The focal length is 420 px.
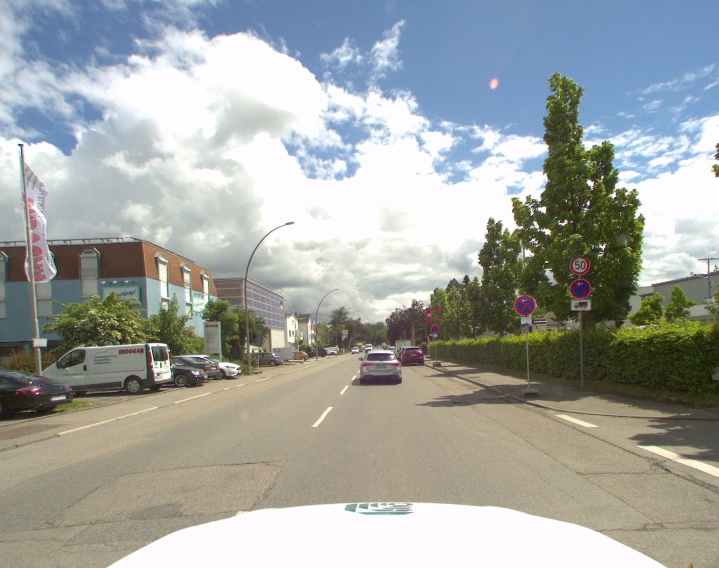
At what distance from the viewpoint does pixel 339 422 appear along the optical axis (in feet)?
27.4

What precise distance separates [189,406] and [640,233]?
15293 millimetres

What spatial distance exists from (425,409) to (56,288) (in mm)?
36144

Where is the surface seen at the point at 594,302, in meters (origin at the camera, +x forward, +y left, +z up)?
(12.61, -7.21, -0.58)

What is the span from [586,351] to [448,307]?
30440 mm

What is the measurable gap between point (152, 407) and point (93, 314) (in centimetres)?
1230

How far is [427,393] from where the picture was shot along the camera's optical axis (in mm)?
13572

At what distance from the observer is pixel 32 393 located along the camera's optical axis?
10834mm

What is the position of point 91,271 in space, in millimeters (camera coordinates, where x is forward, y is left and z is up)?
(35028, 21559, 827)

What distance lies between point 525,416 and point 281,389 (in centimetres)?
1081

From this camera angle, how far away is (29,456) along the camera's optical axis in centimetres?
701

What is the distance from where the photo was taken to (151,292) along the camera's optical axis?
35.6 meters

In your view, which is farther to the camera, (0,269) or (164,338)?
(0,269)

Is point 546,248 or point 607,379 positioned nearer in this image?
point 607,379

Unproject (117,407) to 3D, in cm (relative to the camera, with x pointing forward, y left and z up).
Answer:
(1304, 761, -387)

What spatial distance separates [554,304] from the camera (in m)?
13.5

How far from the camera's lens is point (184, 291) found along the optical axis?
138 feet

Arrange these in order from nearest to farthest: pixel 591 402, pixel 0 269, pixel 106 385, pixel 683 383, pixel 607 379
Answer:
pixel 683 383
pixel 591 402
pixel 607 379
pixel 106 385
pixel 0 269

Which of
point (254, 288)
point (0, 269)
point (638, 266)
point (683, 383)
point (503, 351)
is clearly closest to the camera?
point (683, 383)

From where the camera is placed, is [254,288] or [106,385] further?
[254,288]

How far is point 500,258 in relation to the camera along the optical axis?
77.5ft

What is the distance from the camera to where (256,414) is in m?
9.93

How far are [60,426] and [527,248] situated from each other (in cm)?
1449
